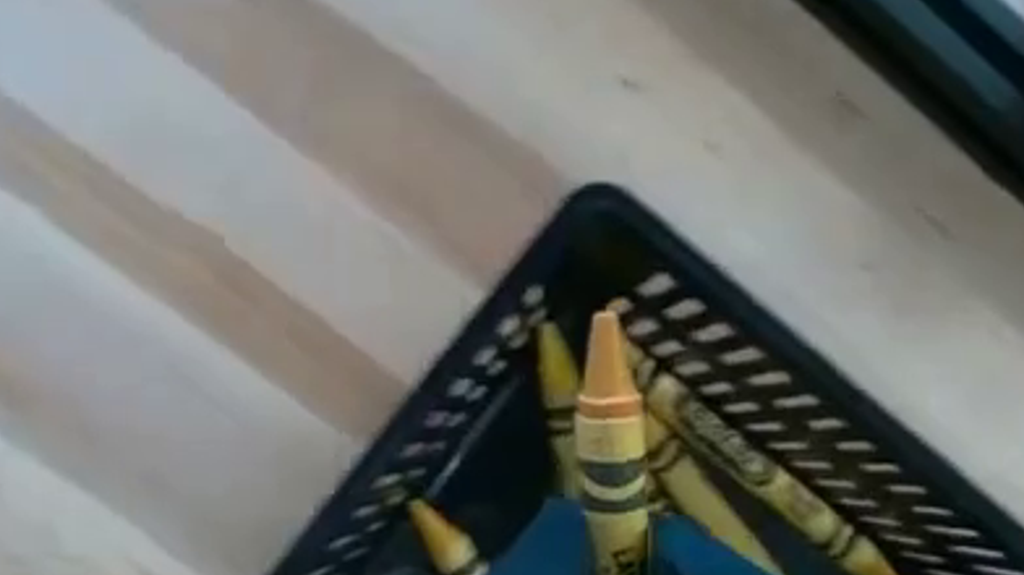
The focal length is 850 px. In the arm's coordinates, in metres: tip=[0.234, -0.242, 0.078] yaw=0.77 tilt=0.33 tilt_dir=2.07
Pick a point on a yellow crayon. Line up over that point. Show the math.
Yellow crayon: pixel (602, 463)
Going straight down, the gripper lands at: (572, 468)
Gap right in the image ≈ -0.006 m, after correcting for the viewing angle (in raw pixels, the point is right of the landing spot)
Gap up in the image ≈ 0.011 m
Image right, in the arm's axes = (cos(yaw), sin(yaw)) = (cos(0.77), sin(0.77)) = (0.718, 0.696)
Image up, in the arm's axes = (-sin(yaw), cos(yaw)) = (-0.696, 0.718)
Move = gap right × image right + gap up × image up = -0.006 × (0.718, 0.696) + 0.011 × (-0.696, 0.718) = (-0.012, 0.004) m
New position = tip + move = (0.234, -0.242) + (-0.012, 0.004) = (0.222, -0.238) m
Length of the move = √((-0.012)² + 0.004²) = 0.013 m
Already lined up (within 0.02 m)? 0.013 < 0.02, so yes
